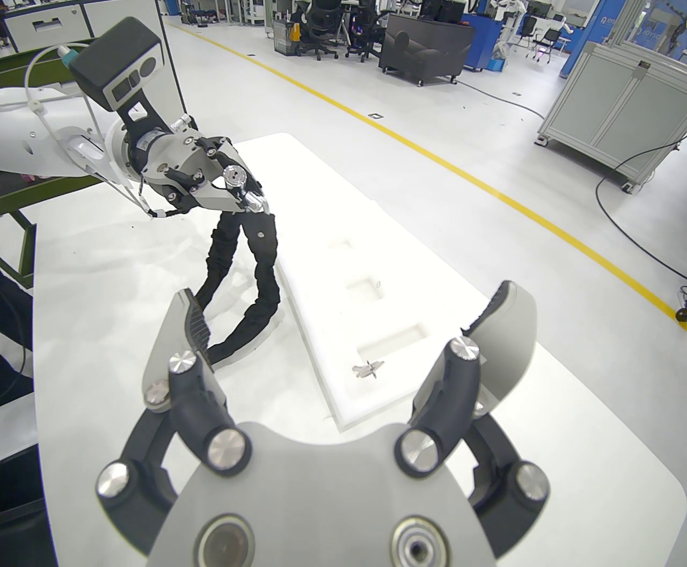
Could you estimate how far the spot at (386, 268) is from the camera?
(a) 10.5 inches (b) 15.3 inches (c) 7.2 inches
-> (b)
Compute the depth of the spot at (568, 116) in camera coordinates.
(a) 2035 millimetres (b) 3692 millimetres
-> (a)
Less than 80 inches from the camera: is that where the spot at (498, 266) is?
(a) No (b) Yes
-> (b)
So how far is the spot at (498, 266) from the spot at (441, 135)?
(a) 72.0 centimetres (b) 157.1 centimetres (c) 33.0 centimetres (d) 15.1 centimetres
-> (b)
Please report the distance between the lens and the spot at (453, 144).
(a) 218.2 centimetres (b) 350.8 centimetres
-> (a)
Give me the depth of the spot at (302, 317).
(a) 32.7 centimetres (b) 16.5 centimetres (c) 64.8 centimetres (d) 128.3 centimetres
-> (a)
